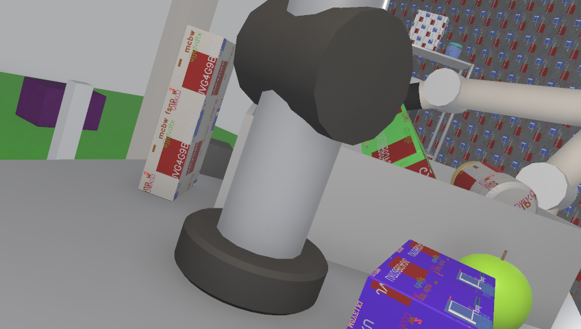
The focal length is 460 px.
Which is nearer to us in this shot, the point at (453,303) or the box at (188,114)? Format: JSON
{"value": "point at (453,303)"}

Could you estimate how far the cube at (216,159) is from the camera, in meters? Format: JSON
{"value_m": 0.66}

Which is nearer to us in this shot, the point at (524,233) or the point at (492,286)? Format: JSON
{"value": "point at (492,286)"}

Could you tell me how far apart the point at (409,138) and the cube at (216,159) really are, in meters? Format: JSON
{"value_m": 0.27}

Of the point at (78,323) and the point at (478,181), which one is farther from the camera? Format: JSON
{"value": "point at (478,181)"}

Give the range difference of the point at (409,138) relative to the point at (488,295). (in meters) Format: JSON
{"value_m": 0.25}

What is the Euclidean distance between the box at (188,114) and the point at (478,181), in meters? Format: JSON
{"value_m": 0.35}

